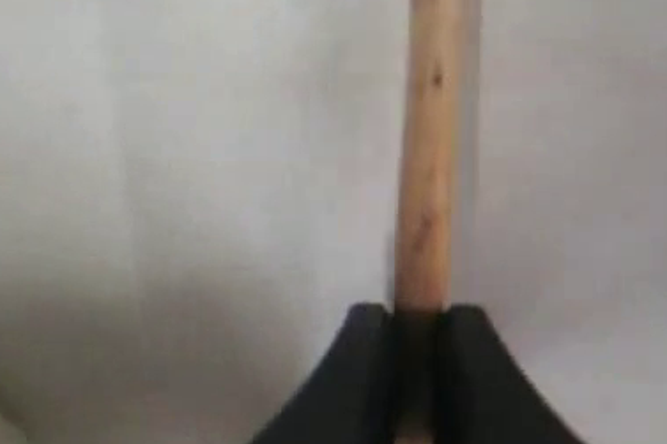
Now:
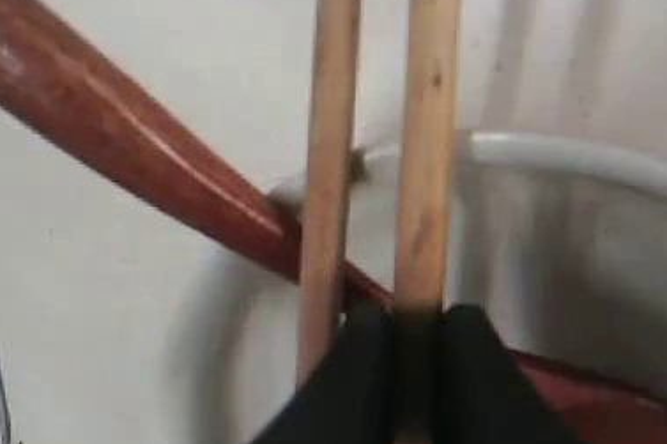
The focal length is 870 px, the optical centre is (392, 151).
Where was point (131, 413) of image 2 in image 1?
out of view
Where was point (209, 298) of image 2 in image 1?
out of view
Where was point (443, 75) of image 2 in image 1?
moved
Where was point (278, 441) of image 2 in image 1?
on the gripper
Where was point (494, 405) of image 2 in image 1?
on the gripper
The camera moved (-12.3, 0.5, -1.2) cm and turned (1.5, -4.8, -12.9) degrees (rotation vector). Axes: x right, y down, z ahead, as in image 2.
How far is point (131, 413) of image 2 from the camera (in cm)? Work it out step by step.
In image 1: out of view, so can't triangulate
Depth: about 22.6 cm
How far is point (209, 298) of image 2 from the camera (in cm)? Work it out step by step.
In image 1: out of view, so can't triangulate
Depth: about 20.7 cm
